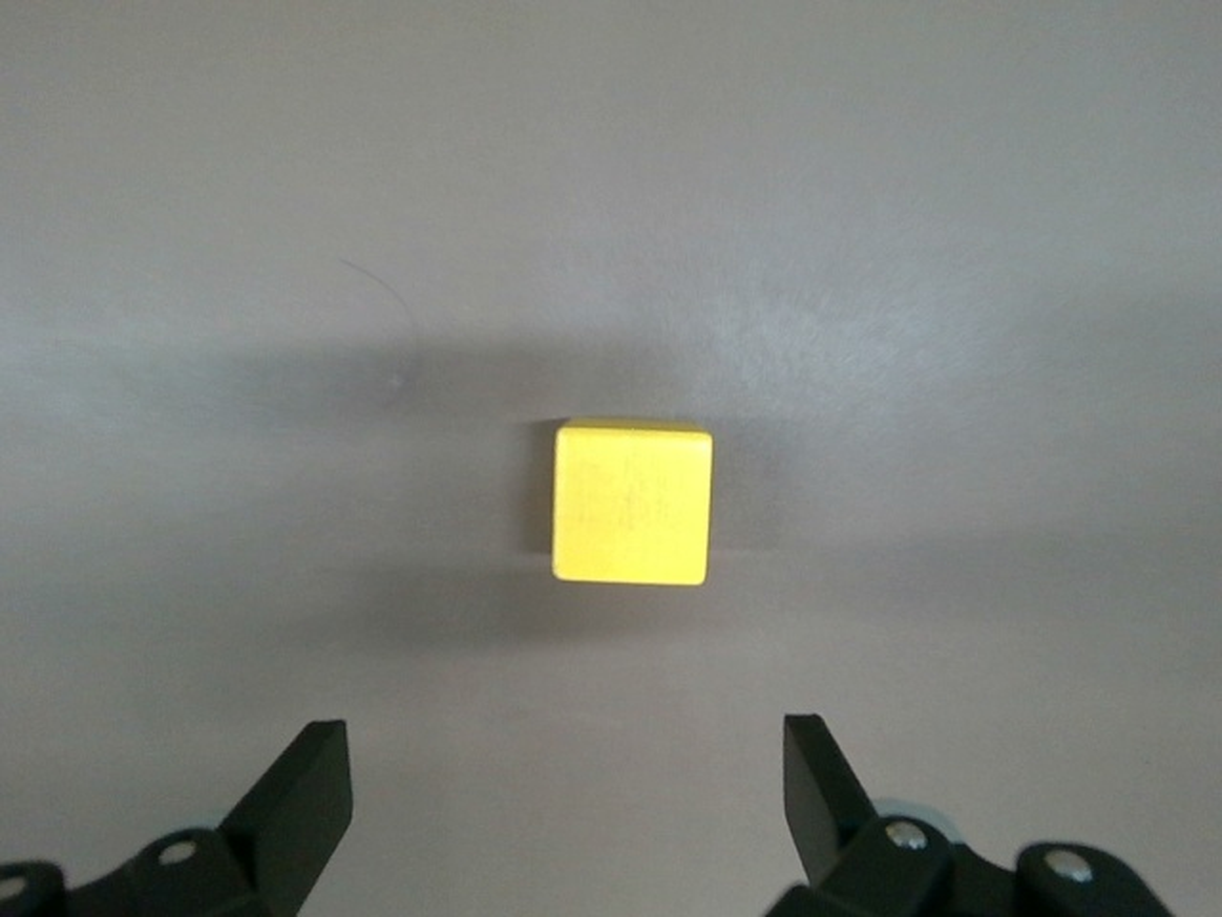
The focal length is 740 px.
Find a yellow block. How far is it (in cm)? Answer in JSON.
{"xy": [634, 505], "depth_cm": 23.0}
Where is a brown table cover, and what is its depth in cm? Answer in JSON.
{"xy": [955, 228], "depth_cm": 27.1}
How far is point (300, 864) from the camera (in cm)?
12.5
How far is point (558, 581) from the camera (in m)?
0.290
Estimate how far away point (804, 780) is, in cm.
13.2
